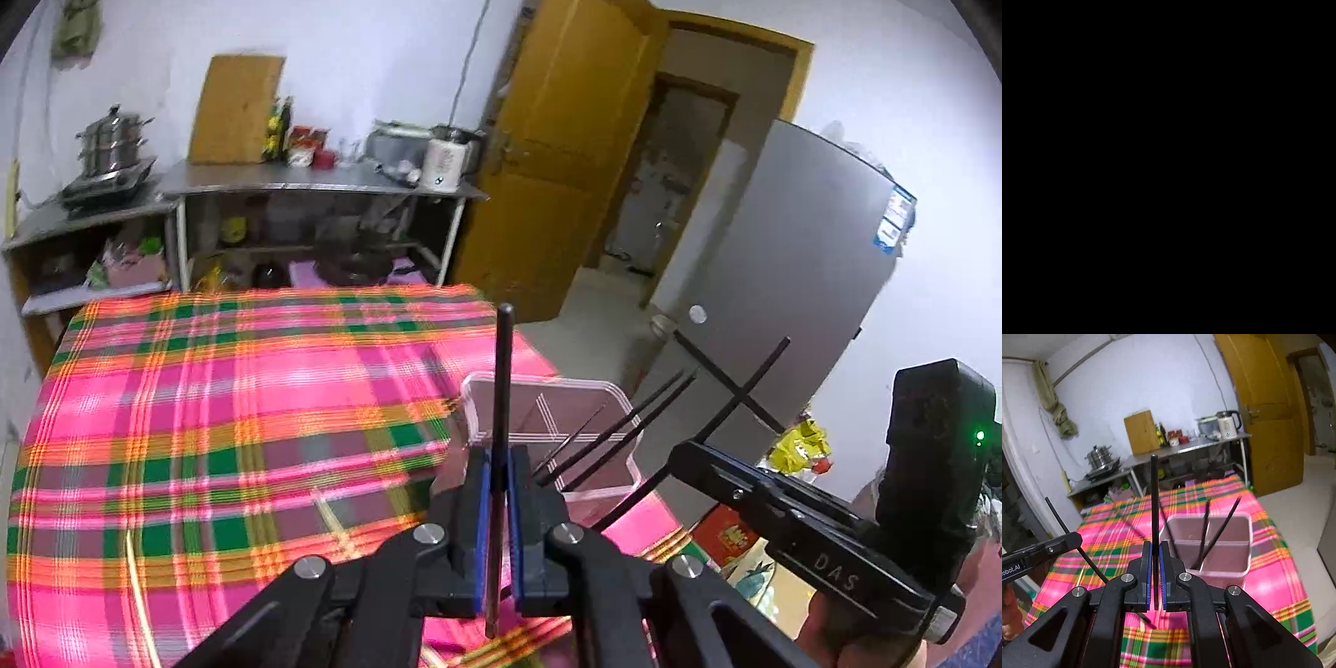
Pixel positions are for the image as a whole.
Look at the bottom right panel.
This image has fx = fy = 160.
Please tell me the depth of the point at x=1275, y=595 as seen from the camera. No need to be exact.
approximately 21 cm
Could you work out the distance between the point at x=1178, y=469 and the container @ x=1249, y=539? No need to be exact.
approximately 148 cm
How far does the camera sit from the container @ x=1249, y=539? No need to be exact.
approximately 20 cm
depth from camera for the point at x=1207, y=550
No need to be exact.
approximately 21 cm
